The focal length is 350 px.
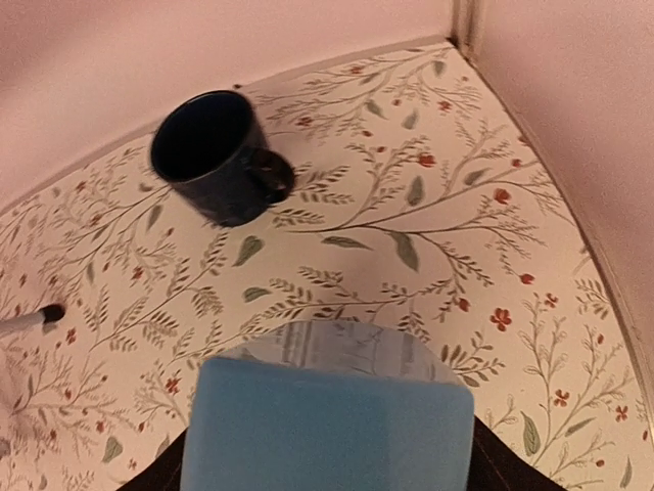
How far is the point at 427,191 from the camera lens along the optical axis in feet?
0.933

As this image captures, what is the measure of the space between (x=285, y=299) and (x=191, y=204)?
0.342 feet

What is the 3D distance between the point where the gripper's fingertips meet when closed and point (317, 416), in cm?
4.4

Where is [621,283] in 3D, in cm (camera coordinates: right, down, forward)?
(27.9, 3.8, 24.9)

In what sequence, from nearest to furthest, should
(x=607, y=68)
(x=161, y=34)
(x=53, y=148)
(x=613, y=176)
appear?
(x=607, y=68) → (x=613, y=176) → (x=161, y=34) → (x=53, y=148)

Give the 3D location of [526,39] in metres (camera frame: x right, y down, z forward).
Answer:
(0.211, -0.217, 0.285)

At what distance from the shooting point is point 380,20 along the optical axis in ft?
1.183

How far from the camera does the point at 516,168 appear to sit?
0.280 m

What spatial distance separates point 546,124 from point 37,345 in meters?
0.616

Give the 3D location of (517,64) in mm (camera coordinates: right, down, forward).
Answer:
(215, -203, 320)

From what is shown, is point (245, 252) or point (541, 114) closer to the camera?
point (245, 252)

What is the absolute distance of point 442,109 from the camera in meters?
0.318

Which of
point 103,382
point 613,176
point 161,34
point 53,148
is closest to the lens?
point 613,176

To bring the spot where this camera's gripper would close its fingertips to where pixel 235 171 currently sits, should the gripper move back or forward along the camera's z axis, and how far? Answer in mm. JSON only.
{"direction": "forward", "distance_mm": 139}

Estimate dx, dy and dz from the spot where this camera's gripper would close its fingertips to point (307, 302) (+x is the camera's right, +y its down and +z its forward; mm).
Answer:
(-18, -8, 169)

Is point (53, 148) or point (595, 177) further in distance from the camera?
point (53, 148)

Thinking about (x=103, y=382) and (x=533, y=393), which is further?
(x=103, y=382)

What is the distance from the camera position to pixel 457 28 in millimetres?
372

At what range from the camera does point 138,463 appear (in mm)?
225

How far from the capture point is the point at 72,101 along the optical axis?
0.323 m

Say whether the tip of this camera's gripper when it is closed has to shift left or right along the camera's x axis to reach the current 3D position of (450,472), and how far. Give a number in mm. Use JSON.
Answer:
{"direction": "right", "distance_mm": 22}

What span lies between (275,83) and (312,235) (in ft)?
0.686

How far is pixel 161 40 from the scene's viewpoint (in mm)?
307

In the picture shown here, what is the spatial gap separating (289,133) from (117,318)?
0.811 feet

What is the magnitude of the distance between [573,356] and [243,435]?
259 millimetres

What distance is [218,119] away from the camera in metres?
0.270

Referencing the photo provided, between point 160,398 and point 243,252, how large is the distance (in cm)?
14.5
